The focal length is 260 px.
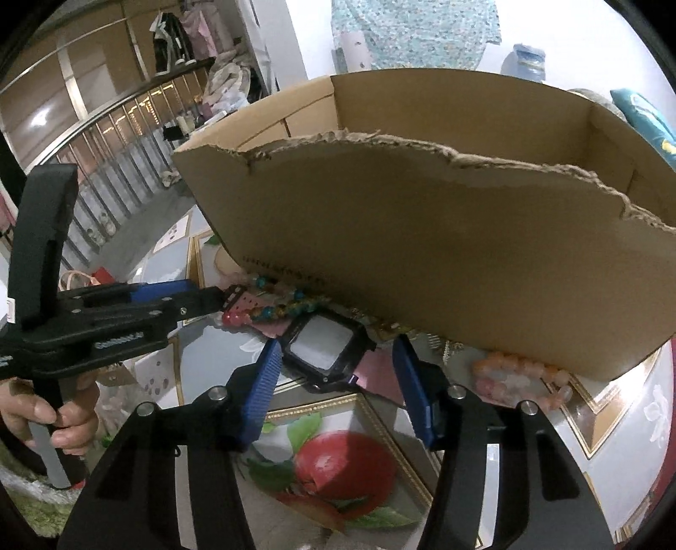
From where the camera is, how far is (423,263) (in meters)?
0.105

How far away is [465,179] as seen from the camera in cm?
6.4

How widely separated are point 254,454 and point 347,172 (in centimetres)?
15.8

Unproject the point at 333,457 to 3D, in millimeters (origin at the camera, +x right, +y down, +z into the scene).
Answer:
(-1, 97, 118)

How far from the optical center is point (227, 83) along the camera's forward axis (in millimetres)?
1422

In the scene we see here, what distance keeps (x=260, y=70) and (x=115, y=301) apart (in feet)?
6.768

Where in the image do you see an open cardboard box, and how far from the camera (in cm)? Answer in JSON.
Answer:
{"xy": [444, 237], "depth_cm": 8.7}

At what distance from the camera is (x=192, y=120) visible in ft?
4.334

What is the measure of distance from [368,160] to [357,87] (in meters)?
0.238

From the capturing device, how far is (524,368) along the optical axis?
0.393ft

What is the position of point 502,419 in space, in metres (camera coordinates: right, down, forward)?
(0.056, 0.046, 0.064)

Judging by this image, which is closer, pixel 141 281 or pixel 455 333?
pixel 455 333

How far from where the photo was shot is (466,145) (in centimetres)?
22.7

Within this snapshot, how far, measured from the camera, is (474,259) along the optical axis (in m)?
0.088

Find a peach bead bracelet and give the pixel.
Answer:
[522,375]

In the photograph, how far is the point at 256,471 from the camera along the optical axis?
0.393 ft

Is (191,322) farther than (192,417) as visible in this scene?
Yes

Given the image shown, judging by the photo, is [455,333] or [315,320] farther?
[315,320]

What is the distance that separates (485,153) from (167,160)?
267.9cm
